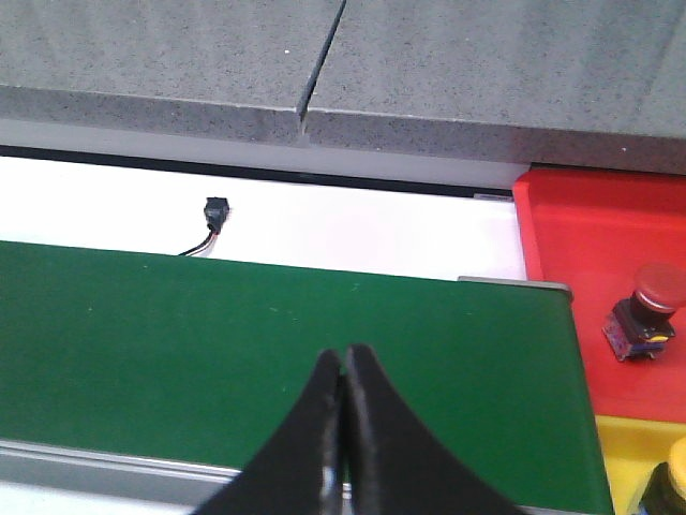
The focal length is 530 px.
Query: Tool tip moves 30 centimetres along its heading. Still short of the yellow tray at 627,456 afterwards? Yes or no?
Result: No.
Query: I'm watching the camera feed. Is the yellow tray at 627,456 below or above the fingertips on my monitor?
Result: Below.
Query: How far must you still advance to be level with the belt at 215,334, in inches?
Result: 8.1 inches.
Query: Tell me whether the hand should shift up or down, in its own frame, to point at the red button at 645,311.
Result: Down.
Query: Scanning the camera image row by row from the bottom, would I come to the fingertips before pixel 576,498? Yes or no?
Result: No.
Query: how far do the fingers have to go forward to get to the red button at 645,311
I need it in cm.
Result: 24.1 centimetres.
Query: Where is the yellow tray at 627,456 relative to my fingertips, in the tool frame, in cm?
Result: 18.8 centimetres right, 18.6 centimetres down, 18.8 centimetres forward.
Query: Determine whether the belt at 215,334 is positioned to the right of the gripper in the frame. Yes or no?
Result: No.
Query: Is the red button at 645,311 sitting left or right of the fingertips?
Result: Right.
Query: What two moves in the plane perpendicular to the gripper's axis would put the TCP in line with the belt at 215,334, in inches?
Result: 3.4 inches left, 4.2 inches down.
